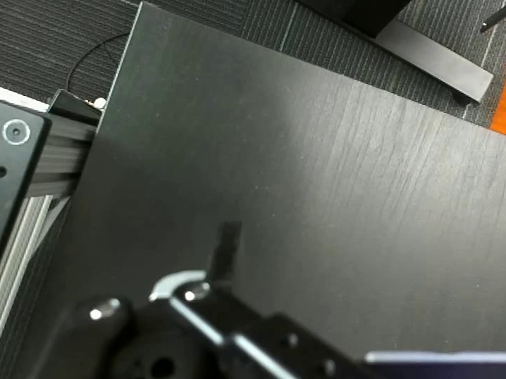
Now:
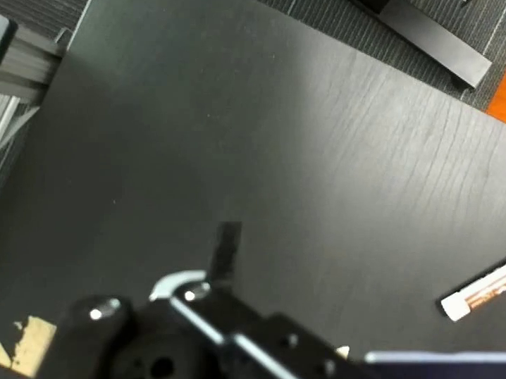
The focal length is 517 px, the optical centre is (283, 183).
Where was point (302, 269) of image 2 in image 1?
[376, 341]
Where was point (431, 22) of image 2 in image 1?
[427, 39]
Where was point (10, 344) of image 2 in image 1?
out of view
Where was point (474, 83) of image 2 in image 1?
[478, 97]
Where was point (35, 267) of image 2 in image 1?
hidden
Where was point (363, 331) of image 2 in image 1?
out of view
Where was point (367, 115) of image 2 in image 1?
[426, 167]
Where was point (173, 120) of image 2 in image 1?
[219, 196]
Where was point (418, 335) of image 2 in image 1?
out of view
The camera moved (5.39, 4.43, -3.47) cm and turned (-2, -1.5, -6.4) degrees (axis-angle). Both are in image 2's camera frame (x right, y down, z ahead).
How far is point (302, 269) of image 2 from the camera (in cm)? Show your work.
Match in image 1: (376, 341)
Lens distortion: small
Without the rotation = (376, 341) rotated by (2, 1.5, 6.4) degrees = (372, 332)
Disparity in x = 372 - 302 = 70 px
Pixels from centre = 372 - 283 = 89 px
Depth = (focal length * move right - pixels from centre * move ahead) / disparity = (517 * 5.39 - 89 * (-3.47)) / 70 = (2786.63 - (-308.83)) / 70 = 3095.46 / 70 = 44.2 cm
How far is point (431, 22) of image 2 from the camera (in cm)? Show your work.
Match in image 1: (427, 39)
Lens distortion: small
Without the rotation = (427, 39) rotated by (2, 1.5, 6.4) degrees = (460, 36)
Disparity in x = 460 - 431 = 29 px
Pixels from centre = 460 - 283 = 177 px
Depth = (focal length * move right - pixels from centre * move ahead) / disparity = (517 * 5.39 - 177 * (-3.47)) / 29 = (2786.63 - (-614.19)) / 29 = 3400.82 / 29 = 117.3 cm
